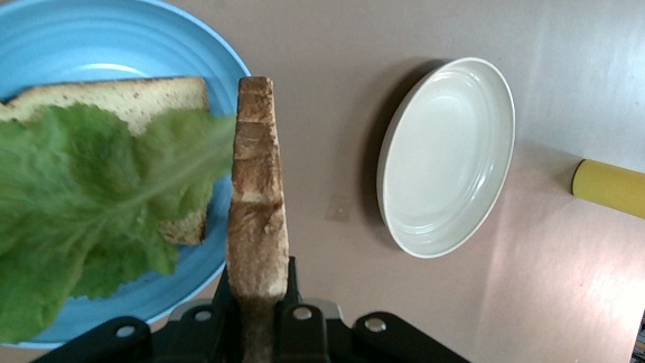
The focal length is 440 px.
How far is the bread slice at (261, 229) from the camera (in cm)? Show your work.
Actual span ~ 1.7 cm
Opposite edges: (228, 229), (286, 229)
Apparent span = 286 - 228 = 58 px
Distance from the camera = focal length * actual span / apparent span = 440 * 1.7 / 58 = 12.9 cm
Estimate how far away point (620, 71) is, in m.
0.66
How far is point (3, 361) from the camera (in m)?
0.25
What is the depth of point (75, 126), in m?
0.22
